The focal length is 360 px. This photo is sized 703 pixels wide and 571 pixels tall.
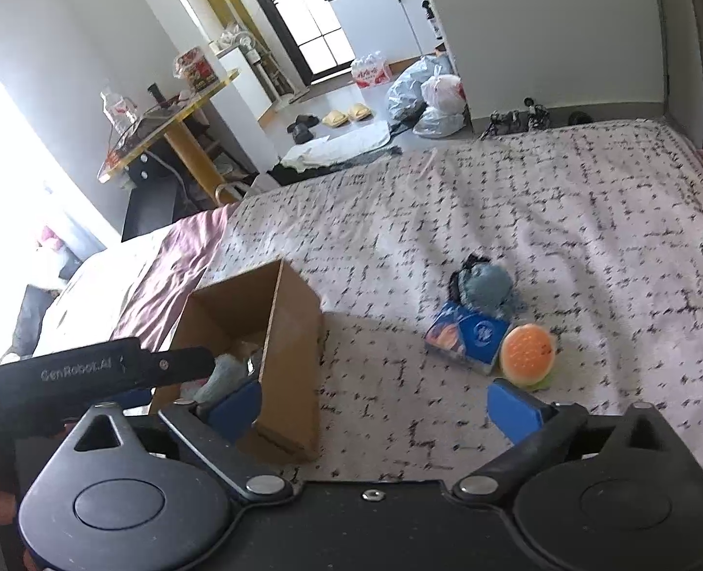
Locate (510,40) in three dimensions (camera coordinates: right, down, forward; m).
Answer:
(0.586, -0.943, 1.050)

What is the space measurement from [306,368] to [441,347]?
0.131 meters

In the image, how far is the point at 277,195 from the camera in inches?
28.25

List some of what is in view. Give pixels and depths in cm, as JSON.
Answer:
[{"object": "blue tissue pack", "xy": [465, 334], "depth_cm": 31.7}, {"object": "yellow table", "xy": [167, 118], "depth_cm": 82.4}, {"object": "grey-blue plush", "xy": [486, 286], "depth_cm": 33.2}, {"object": "orange burger toy", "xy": [528, 353], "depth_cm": 27.1}]

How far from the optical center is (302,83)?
9.952 feet

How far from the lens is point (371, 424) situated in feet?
1.045

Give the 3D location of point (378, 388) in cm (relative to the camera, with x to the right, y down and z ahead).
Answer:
(2.6, 9.9, 33.9)

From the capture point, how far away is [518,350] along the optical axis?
278mm

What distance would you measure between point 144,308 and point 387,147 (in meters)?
1.290

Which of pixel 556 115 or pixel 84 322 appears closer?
pixel 84 322

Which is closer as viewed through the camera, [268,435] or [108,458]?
[108,458]

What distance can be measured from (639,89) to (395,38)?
1740 mm

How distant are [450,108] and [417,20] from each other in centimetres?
122.7

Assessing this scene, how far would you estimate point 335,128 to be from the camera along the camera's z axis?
2044 mm

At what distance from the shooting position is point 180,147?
1.019 meters

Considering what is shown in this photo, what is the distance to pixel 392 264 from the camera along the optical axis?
457mm

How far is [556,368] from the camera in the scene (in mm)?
276

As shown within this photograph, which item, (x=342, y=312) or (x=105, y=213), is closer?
(x=342, y=312)
